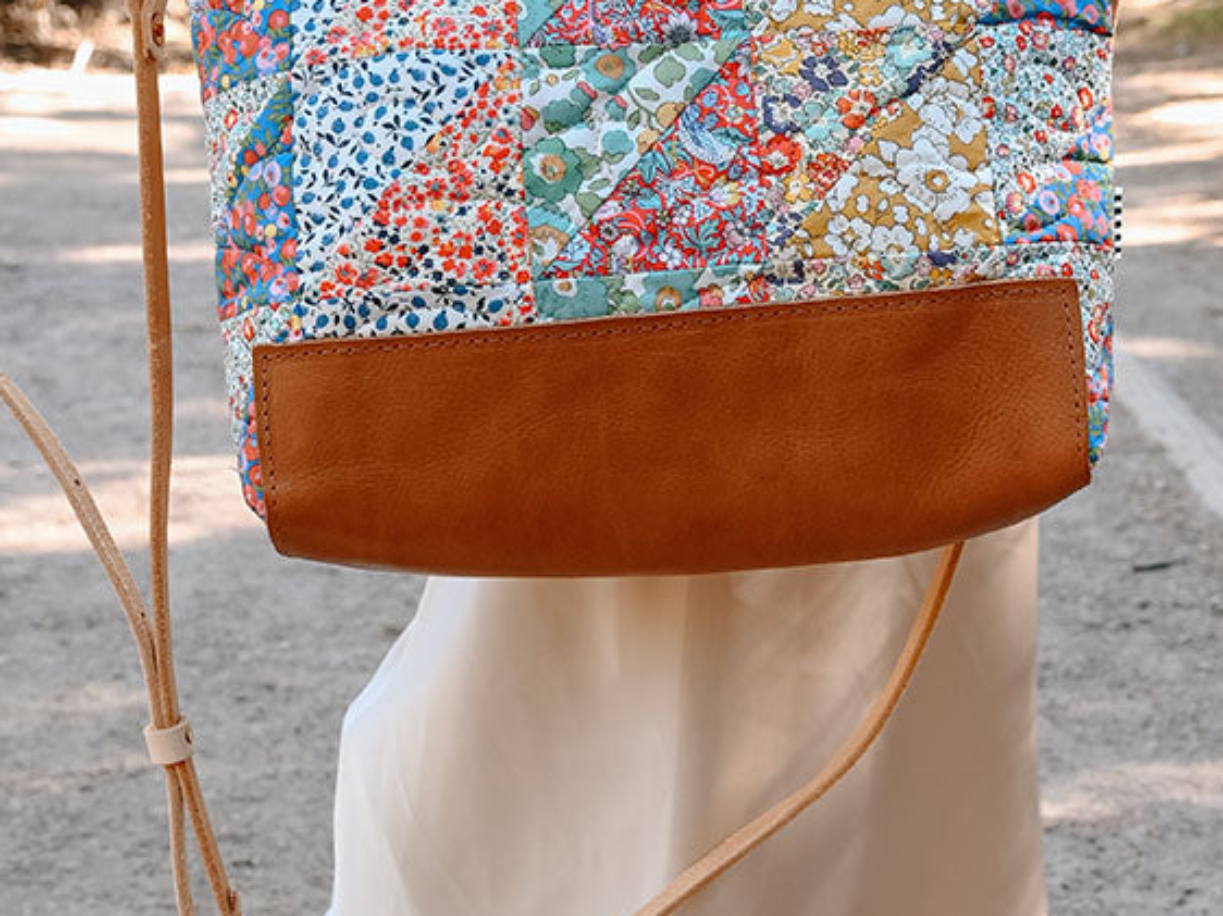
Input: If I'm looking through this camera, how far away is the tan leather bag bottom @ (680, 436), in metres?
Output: The tan leather bag bottom @ (680, 436) sits about 1.053 metres away.
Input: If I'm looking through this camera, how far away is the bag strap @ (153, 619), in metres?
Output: The bag strap @ (153, 619) sits about 1.207 metres away.
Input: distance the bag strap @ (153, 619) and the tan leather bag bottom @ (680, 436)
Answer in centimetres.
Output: 27.3 centimetres
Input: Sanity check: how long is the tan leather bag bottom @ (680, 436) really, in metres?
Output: 0.291 metres or so.
